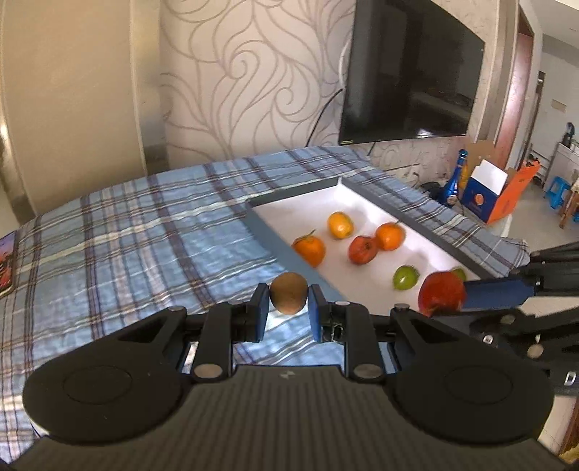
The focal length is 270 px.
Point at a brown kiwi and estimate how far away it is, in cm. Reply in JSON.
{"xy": [288, 290], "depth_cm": 14.3}
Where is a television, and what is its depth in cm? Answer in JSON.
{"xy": [415, 64], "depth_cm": 68.3}
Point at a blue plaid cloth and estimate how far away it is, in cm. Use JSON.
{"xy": [127, 250], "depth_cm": 30.8}
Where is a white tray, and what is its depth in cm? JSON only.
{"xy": [292, 215], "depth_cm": 38.6}
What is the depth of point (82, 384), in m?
0.043
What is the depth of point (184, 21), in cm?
40.2
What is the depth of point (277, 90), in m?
0.612
